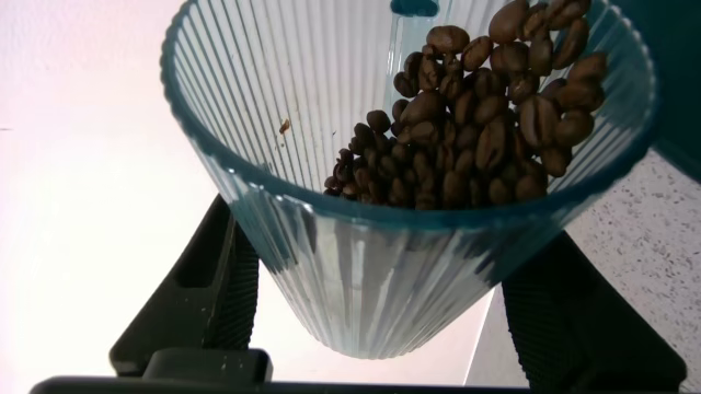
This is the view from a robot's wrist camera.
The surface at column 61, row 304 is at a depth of 18.3 in.
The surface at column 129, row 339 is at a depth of 2.6 in.
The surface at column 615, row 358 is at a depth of 2.6 in.
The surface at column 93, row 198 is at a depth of 15.1 in.
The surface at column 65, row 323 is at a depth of 19.1 in.
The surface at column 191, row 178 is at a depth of 14.9 in.
